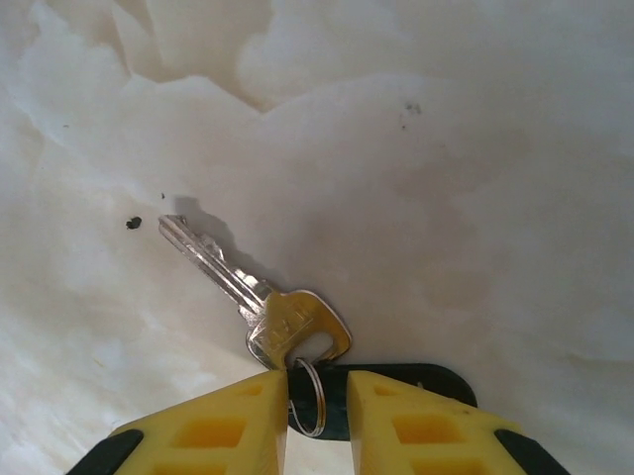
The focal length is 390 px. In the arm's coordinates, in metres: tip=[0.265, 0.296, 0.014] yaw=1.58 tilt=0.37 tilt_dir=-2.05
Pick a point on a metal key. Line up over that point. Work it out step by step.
Metal key: at (253, 296)
Spot straight below the gripper: (321, 386)
Error right in the image ≈ -0.018 m
Error up in the image ≈ 0.020 m
Image right, in the arm's axes = (cos(yaw), sin(yaw)) = (cos(1.58), sin(1.58)) = (-0.009, 1.000)
Image up, in the arm's axes = (-sin(yaw), cos(yaw)) = (-1.000, -0.009)
Move = error right · image right + error up · image up = -0.018 · (-0.009, 1.000) + 0.020 · (-1.000, -0.009) = (-0.020, -0.018) m
New position = tip + move = (0.265, 0.296) + (-0.020, -0.018) = (0.245, 0.278) m
Length of the move = √((-0.020)² + (-0.018)²) = 0.027 m
Already lined up (within 0.02 m)? 0.027 ≥ 0.02, so no
